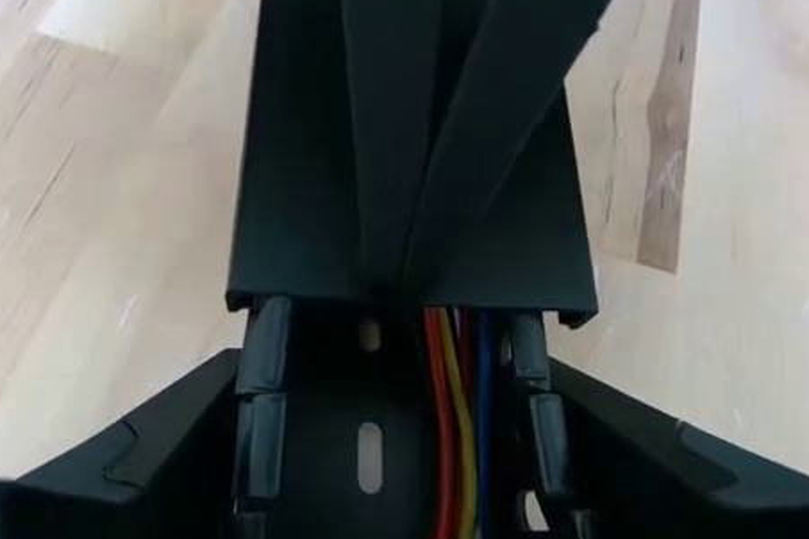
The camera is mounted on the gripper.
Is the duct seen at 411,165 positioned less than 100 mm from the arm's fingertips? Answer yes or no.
yes
